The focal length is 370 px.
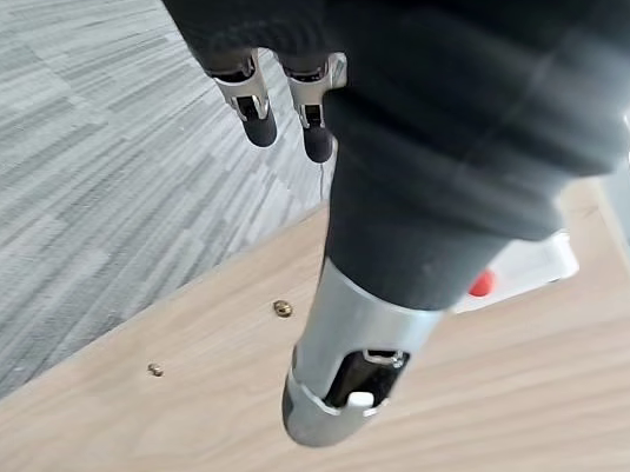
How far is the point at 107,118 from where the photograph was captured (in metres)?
1.003

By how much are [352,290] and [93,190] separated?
981mm

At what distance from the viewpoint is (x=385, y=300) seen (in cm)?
6.0

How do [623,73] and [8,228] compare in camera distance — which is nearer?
[623,73]

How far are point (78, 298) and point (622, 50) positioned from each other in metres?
0.887

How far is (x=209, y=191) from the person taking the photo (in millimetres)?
1187

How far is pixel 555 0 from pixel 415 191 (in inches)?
0.98

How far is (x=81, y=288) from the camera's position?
30.35 inches

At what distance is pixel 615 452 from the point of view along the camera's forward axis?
0.101 metres

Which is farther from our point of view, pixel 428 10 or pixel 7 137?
pixel 7 137

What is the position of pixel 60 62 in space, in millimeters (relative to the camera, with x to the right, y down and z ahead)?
(-622, -424, 967)

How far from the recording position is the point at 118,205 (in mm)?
921

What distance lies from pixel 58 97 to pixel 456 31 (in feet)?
3.675

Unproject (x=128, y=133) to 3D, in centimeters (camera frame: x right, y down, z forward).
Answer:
(-49.3, -27.2, 103.3)

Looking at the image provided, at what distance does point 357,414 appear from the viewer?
0.076m

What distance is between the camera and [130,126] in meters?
1.046

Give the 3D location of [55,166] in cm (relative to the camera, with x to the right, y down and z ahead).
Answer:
(-55.8, -14.9, 84.7)

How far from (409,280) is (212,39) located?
0.067 meters

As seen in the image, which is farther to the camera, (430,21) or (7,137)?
(7,137)

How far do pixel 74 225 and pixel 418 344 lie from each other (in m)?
0.917

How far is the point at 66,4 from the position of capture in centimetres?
105.1

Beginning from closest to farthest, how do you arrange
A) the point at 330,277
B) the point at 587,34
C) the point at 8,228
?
the point at 587,34 → the point at 330,277 → the point at 8,228

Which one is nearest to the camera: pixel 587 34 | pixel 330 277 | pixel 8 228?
pixel 587 34
